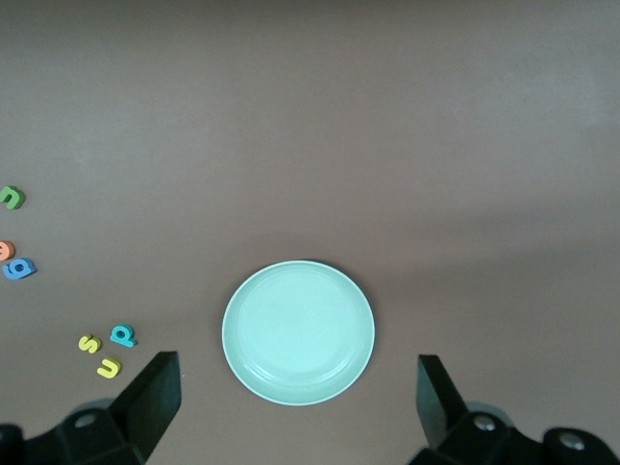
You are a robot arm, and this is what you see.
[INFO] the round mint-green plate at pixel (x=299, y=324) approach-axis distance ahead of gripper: 367mm
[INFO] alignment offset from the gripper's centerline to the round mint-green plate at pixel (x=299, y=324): 25mm to the left; 129mm down
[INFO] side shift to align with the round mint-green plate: 25mm to the left
